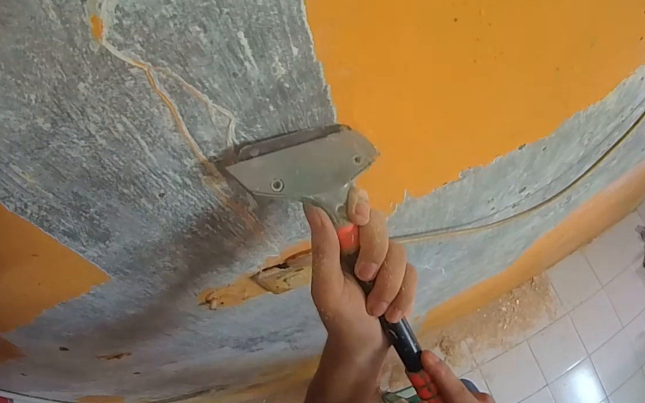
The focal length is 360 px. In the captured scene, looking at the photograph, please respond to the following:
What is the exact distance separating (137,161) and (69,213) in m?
0.082

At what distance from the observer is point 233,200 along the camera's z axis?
0.285 m

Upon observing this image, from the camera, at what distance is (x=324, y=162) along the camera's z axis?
0.246m

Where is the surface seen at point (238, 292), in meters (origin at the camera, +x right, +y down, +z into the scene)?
(-0.112, 0.121, 0.456)

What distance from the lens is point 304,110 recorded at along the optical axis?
0.233 metres

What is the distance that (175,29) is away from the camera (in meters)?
0.152

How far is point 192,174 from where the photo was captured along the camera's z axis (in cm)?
24.2

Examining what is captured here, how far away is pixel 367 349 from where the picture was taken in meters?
0.262

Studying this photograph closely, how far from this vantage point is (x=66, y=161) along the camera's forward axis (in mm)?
186

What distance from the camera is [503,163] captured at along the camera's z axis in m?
0.425

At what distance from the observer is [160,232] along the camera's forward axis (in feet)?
0.940

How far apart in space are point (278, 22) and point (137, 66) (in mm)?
78

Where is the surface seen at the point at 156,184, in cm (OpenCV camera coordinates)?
(-11.9, -1.1, 23.7)

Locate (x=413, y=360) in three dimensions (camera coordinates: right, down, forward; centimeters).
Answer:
(7.0, 12.7, 25.6)
